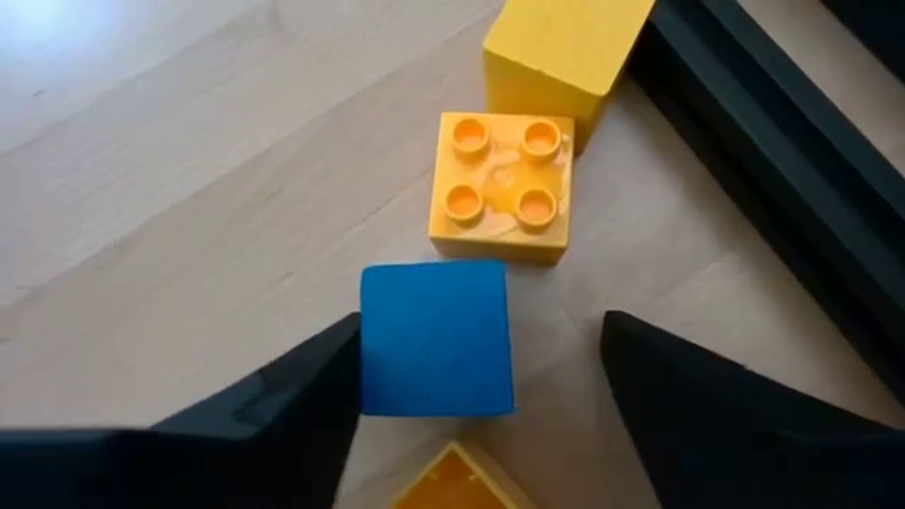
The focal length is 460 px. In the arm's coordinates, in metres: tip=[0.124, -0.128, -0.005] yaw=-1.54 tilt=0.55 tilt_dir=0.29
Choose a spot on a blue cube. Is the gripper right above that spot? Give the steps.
Blue cube: pixel (434, 340)
Going straight down, the gripper lands at: (498, 333)
Offset right in the image ≈ -0.011 m
Offset up in the image ≈ -0.002 m
Image right, in the arm's axes = (cos(yaw), sin(yaw)) = (cos(-1.54), sin(-1.54)) = (0.031, -1.000)
Image up, in the arm's axes = (-sin(yaw), cos(yaw)) = (1.000, 0.031)
Move = offset right × image right + offset up × image up = -0.011 × (0.031, -1.000) + (-0.002) × (1.000, 0.031) = (-0.002, 0.011) m
Target = tip + move = (0.124, -0.128) + (-0.002, 0.011) = (0.122, -0.117) m
Length of the move = √((-0.002)² + 0.011²) = 0.011 m
Lined up (within 0.02 m)? 0.011 < 0.02, so yes
